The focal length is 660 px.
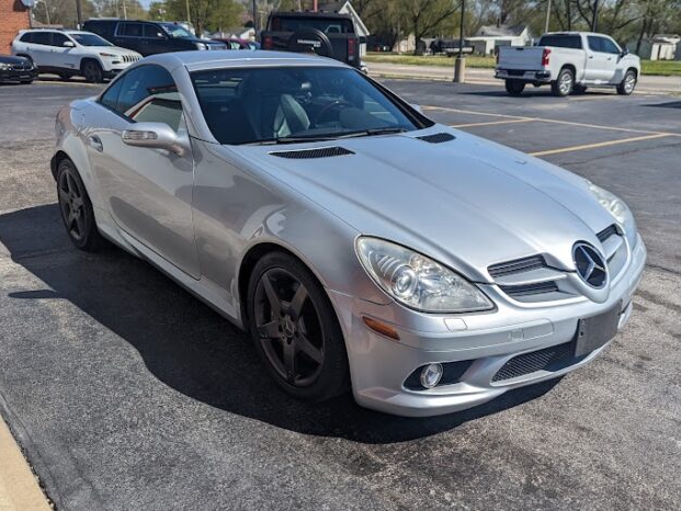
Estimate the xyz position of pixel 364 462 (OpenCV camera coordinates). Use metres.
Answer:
(0.10, 0.82, 2.61)

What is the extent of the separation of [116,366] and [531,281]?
2.07 metres

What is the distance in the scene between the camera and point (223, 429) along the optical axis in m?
2.83

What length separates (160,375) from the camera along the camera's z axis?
3268mm

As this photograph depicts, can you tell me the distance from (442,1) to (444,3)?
361 mm

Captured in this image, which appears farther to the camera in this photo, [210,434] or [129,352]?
[129,352]

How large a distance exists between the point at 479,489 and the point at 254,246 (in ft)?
4.54

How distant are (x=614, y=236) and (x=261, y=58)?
7.72ft

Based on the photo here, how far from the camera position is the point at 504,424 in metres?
2.86

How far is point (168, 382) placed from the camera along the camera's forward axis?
10.5ft

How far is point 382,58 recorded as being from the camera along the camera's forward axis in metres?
55.8

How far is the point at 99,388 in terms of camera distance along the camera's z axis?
3138 millimetres

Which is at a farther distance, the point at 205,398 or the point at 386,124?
the point at 386,124

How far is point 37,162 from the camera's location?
8389 millimetres

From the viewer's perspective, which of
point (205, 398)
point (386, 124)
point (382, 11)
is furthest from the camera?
point (382, 11)

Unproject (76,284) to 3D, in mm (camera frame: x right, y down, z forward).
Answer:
(-1728, 190, 4404)

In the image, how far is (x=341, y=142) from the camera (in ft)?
11.7

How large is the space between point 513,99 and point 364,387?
56.9 ft

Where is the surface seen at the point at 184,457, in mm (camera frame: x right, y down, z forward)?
(-613, 798, 2636)

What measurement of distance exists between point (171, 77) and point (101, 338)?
5.08ft

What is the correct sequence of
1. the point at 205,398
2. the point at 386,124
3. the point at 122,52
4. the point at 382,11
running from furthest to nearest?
the point at 382,11, the point at 122,52, the point at 386,124, the point at 205,398

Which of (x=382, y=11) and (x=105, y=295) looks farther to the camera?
(x=382, y=11)

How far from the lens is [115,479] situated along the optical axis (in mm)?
2500
